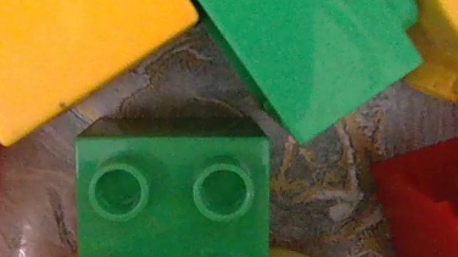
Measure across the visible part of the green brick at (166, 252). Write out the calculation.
Physical size ≈ 2.9 cm
Endpoints: (79, 252), (267, 252)
Size in the image = 267 - 79 = 188 px
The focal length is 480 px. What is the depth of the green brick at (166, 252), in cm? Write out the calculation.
Depth = focal length * physical size / size in the image = 480 * 2.9 / 188 = 7.4 cm
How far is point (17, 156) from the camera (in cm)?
9.7
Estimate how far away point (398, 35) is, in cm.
6.1
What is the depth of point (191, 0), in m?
0.066
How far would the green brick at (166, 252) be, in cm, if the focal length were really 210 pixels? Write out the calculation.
Depth = focal length * physical size / size in the image = 210 * 2.9 / 188 = 3.2 cm
